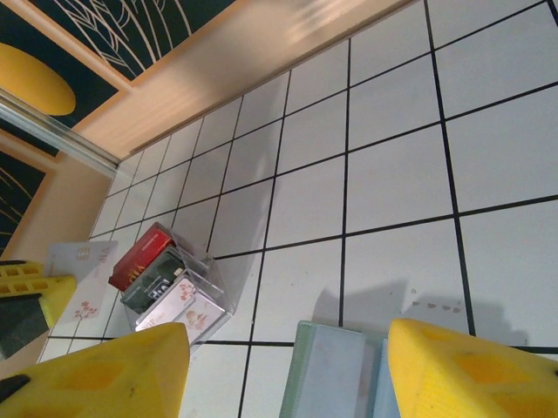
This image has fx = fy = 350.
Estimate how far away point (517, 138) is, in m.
0.27
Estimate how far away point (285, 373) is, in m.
0.30
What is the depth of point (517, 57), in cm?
30.1
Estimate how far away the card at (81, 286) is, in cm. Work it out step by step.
Physical span: about 6.5 cm
Endpoints: (79, 242), (84, 318)
Span in the image = sqrt((84 - 79)^2 + (318 - 242)^2) = 76 px
Distance from the camera = focal length * physical span / span in the image = 350 * 6.5 / 76 = 29.9 cm
